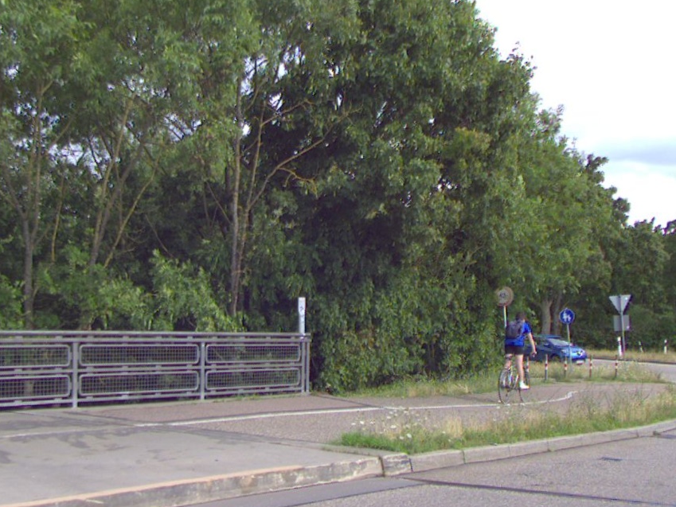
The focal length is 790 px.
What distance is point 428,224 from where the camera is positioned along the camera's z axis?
1462 cm

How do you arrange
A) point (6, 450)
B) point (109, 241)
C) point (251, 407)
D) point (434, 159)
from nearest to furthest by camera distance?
point (6, 450) < point (251, 407) < point (434, 159) < point (109, 241)

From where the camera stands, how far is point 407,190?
1550cm

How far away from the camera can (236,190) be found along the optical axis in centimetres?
1609

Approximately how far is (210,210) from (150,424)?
27.3 ft

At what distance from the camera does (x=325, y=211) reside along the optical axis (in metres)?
15.9

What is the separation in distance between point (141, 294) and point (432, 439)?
553cm

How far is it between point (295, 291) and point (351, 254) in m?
1.25

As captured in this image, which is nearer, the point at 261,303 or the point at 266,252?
the point at 266,252

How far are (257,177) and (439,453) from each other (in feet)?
21.9

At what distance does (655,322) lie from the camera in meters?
66.9

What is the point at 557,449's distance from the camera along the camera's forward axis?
33.7 feet

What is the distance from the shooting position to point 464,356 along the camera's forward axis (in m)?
20.4

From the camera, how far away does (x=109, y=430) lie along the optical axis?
8.37 metres

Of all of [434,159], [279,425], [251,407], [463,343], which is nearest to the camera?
[279,425]

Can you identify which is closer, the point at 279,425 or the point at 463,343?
the point at 279,425

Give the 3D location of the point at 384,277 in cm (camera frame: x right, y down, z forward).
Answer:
(91, 47, 1638)

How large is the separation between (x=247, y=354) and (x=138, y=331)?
3.92 metres

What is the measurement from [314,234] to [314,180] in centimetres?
160

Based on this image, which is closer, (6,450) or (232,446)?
(6,450)

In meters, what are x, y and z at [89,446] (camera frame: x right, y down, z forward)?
(-2.43, 1.81, 7.40)

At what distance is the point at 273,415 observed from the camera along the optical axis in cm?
1031

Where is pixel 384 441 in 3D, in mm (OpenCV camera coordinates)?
(511, 1993, 8742)
